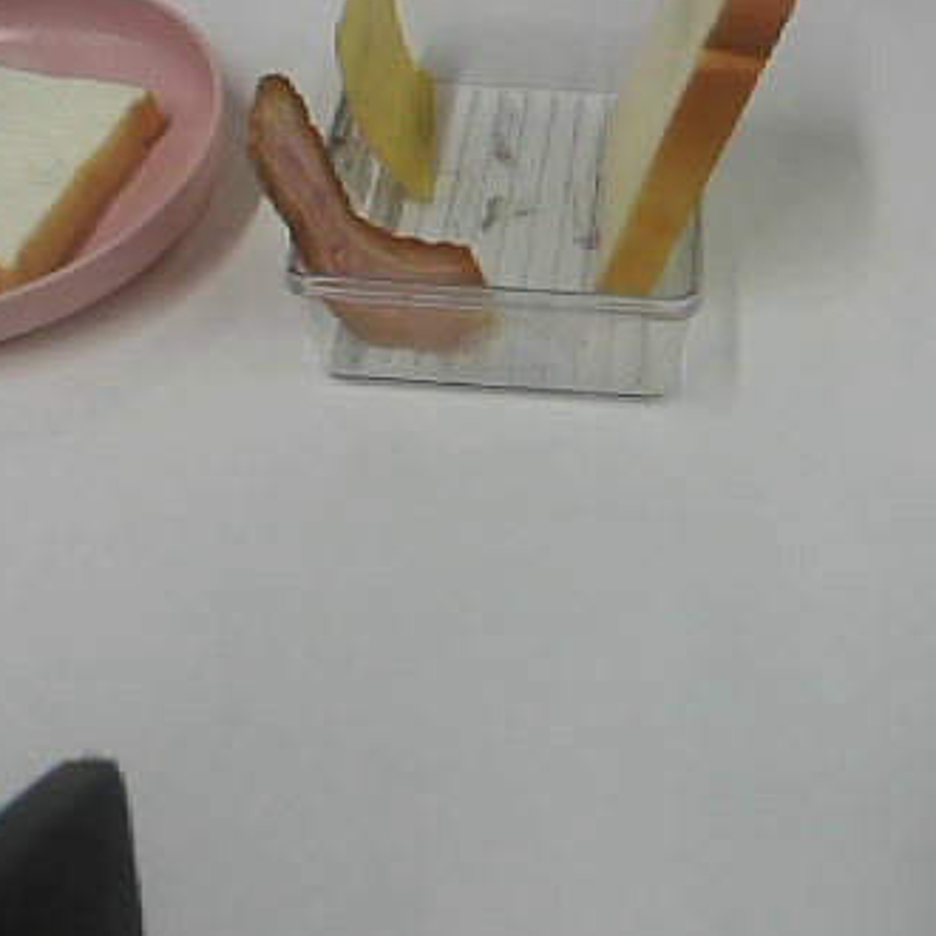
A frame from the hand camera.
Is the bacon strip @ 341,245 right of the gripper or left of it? left
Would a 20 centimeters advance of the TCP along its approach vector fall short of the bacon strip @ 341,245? yes
